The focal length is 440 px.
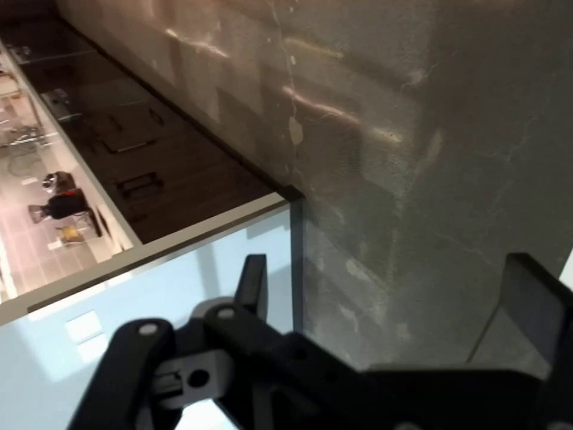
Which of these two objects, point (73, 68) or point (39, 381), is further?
point (73, 68)

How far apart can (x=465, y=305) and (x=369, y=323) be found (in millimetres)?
699

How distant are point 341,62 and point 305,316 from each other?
167.1 cm

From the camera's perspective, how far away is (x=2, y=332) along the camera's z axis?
1.755m

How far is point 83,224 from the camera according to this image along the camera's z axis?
3.187 metres

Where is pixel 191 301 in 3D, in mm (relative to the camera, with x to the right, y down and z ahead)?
(-480, 443, 2250)

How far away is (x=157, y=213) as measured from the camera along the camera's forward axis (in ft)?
7.598

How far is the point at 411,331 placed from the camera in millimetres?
1996

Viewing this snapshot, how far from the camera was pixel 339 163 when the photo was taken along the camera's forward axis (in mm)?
1997

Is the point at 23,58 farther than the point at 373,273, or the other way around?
the point at 23,58

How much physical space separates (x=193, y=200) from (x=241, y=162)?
50.8 centimetres

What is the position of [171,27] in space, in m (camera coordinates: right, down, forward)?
(-0.788, -1.293, 3.058)

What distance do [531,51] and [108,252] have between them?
8.870 feet

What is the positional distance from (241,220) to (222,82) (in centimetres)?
98.0

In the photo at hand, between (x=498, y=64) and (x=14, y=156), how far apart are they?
4118 mm

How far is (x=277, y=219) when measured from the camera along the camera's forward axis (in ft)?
7.600

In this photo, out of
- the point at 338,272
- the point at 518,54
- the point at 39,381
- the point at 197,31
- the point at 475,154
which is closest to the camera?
the point at 518,54

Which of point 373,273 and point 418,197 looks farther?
point 373,273

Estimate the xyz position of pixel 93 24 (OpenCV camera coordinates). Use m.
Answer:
(-2.041, -2.022, 4.742)

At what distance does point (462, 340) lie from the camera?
1.744 m

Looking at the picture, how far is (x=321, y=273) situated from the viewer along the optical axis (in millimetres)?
2489

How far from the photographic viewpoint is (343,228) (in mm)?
2146

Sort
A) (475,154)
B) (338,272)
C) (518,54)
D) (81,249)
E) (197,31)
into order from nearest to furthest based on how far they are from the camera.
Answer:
(518,54) → (475,154) → (338,272) → (197,31) → (81,249)
